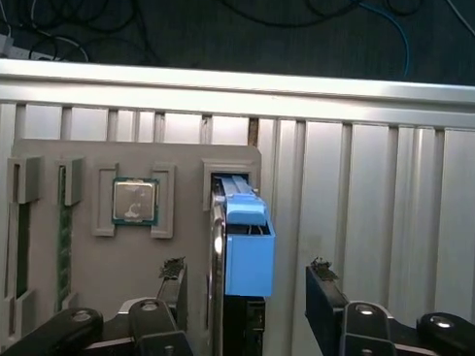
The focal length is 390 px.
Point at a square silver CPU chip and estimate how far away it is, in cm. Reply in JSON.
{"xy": [134, 201], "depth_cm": 30.4}
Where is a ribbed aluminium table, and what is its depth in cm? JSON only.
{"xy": [385, 201], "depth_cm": 32.5}
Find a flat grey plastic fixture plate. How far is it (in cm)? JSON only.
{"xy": [188, 167], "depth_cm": 31.7}
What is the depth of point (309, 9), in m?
1.156
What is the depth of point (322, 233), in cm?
32.4
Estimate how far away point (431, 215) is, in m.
0.324
